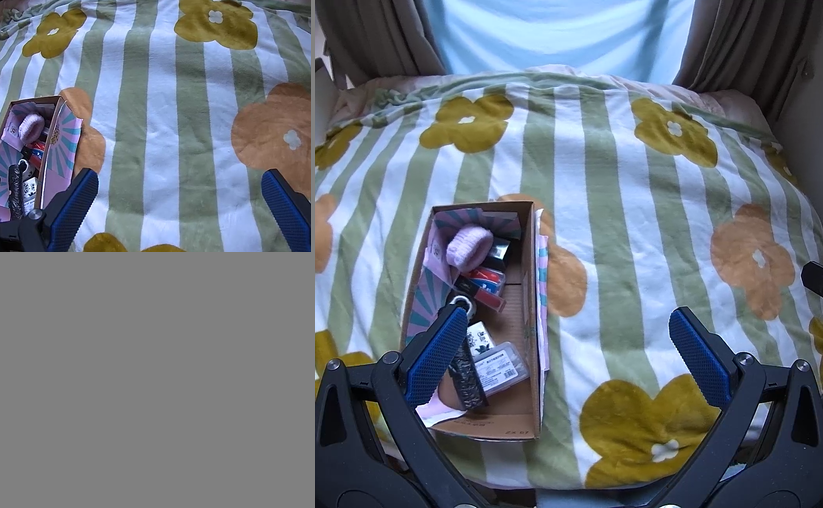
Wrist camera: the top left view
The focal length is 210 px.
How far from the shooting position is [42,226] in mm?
70

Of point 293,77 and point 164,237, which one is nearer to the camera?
point 164,237

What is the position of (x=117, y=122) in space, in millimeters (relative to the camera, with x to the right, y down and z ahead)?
(-94, -8, 489)

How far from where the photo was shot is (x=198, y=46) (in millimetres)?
502

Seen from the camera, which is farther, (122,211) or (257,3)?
(257,3)

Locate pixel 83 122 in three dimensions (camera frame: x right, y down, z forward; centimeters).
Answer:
(-18.5, -0.7, 49.7)

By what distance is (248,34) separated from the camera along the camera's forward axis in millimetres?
502

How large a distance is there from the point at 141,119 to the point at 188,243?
0.296 m

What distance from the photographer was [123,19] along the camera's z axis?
24.50 inches

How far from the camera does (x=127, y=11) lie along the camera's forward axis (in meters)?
0.632

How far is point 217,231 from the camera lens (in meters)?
0.335

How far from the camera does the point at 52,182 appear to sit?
14.03 inches

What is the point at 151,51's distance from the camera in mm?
527

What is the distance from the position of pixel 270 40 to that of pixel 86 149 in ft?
1.875

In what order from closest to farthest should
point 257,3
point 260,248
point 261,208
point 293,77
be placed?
point 260,248, point 261,208, point 293,77, point 257,3

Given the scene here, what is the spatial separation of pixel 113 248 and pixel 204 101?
382 millimetres

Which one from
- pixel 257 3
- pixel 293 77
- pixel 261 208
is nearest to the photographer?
pixel 261 208

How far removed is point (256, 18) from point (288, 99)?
289mm

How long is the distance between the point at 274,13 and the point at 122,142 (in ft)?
2.154

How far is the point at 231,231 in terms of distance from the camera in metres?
0.329

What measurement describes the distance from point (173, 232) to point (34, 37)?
83.2 cm

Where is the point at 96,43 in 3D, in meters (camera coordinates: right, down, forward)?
(-0.185, -0.248, 0.569)

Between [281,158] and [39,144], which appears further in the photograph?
[39,144]
